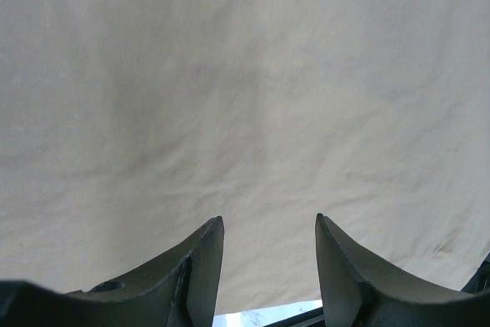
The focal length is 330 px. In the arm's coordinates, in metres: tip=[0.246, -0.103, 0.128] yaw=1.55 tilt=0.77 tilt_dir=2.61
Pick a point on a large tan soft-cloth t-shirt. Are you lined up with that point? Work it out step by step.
Large tan soft-cloth t-shirt: pixel (167, 105)
Spot straight below the gripper: (203, 175)
Error right in the image ≈ -0.023 m
Error up in the image ≈ 0.054 m
Image right, in the arm's axes = (cos(yaw), sin(yaw)) = (cos(1.55), sin(1.55)) = (0.021, 1.000)
Image up, in the arm's axes = (-sin(yaw), cos(yaw)) = (-1.000, 0.021)
Move = error right × image right + error up × image up = -0.023 × (0.021, 1.000) + 0.054 × (-1.000, 0.021) = (-0.054, -0.022) m
Target = tip + move = (0.246, -0.103) + (-0.054, -0.022) = (0.192, -0.125) m
Length of the move = √((-0.054)² + (-0.022)²) = 0.058 m
Lined up (within 0.02 m)? 0.058 ≥ 0.02, so no
